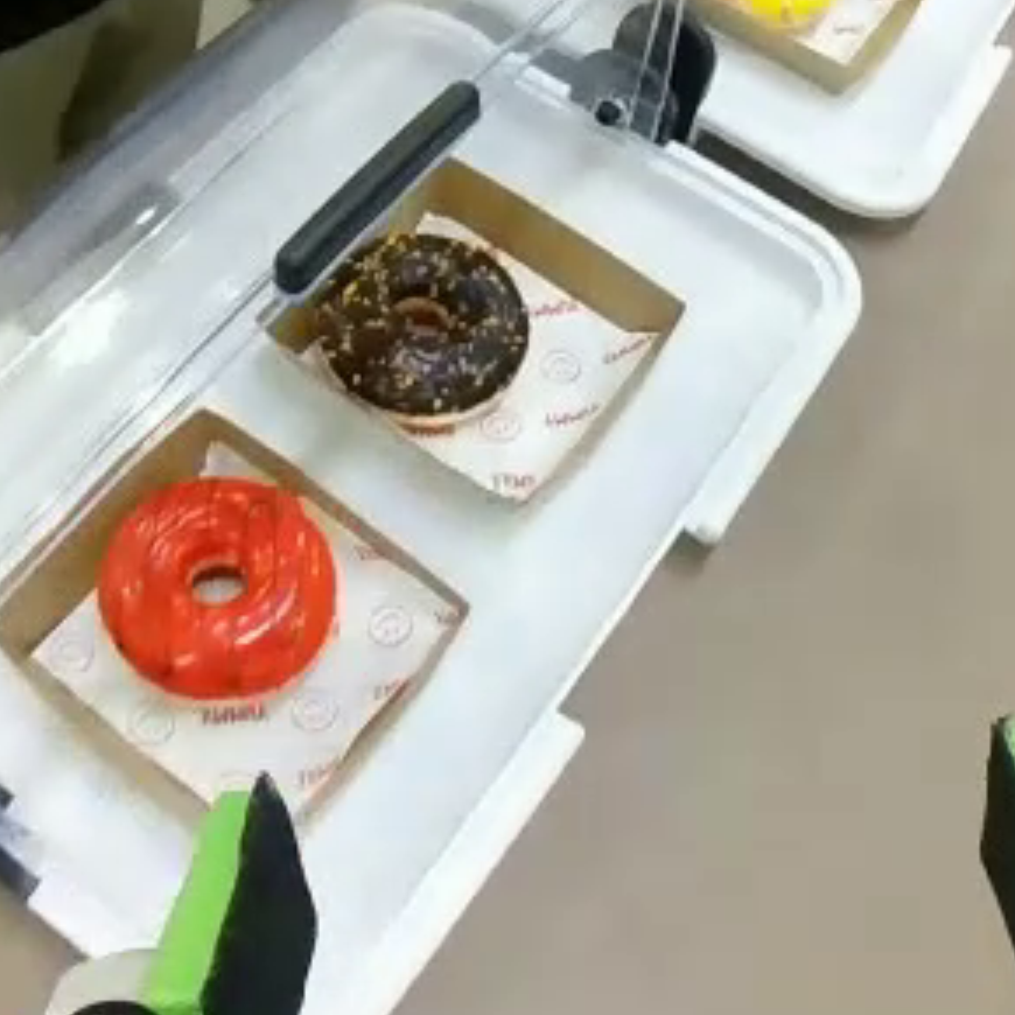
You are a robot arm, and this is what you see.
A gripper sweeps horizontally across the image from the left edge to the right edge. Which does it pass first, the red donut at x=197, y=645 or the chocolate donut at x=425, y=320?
the red donut
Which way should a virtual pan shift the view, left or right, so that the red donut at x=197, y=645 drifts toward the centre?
left
